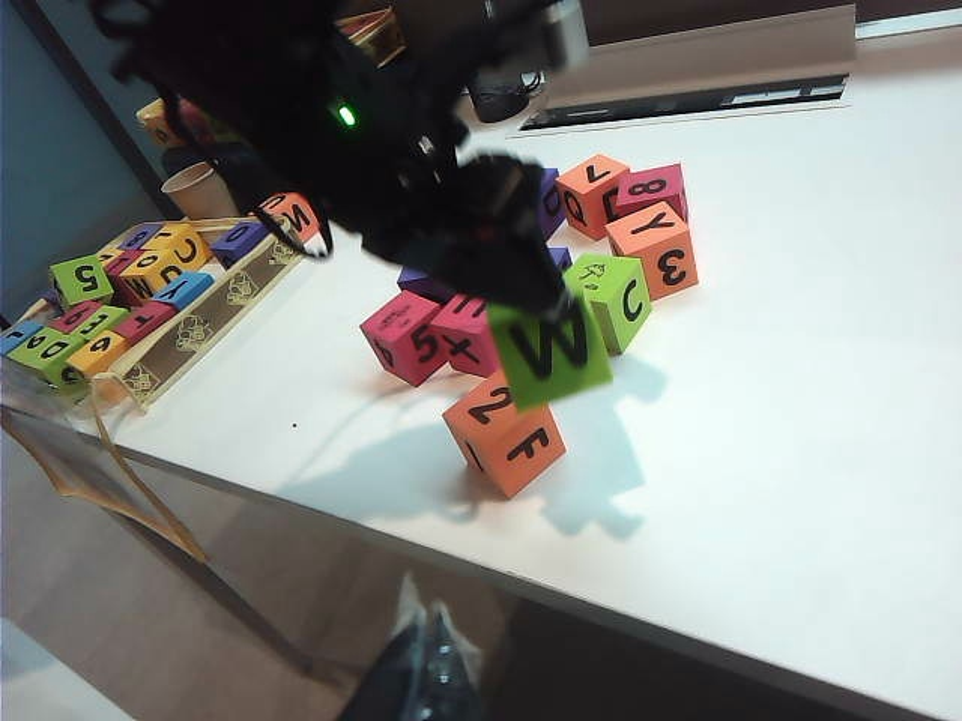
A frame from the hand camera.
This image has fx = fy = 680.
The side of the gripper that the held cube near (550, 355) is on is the right.
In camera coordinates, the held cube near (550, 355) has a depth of 13.3 inches.
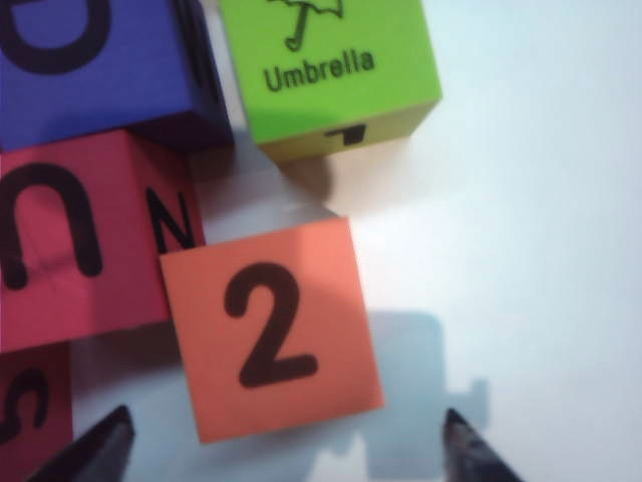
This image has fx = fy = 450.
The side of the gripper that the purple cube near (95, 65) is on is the left.
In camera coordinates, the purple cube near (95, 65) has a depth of 4.5 inches.
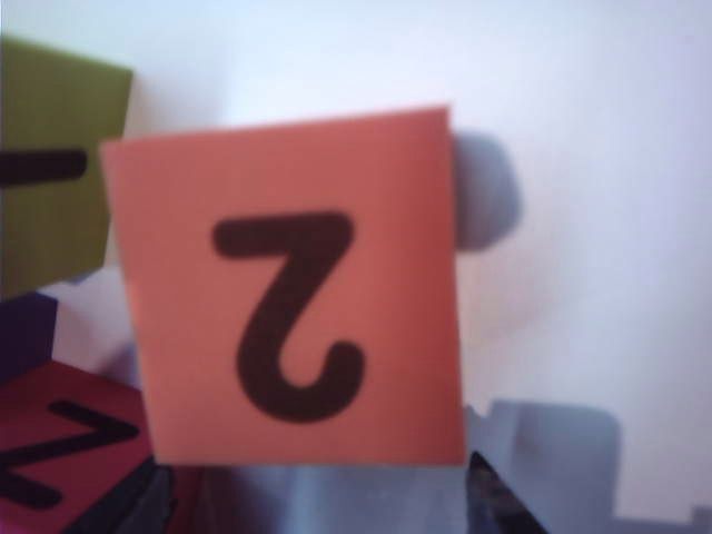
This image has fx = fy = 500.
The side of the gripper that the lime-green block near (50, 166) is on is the left.
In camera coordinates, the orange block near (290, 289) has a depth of 2.8 inches.
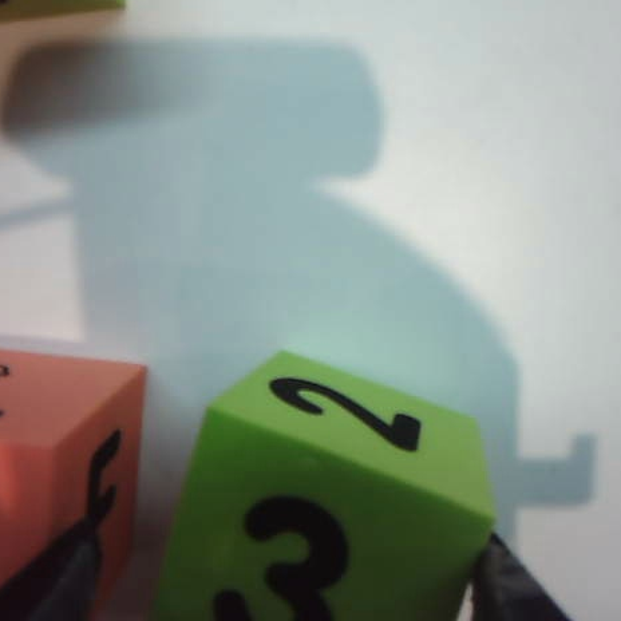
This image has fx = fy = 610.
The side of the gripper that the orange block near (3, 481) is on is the left.
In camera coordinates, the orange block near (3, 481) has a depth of 3.7 inches.
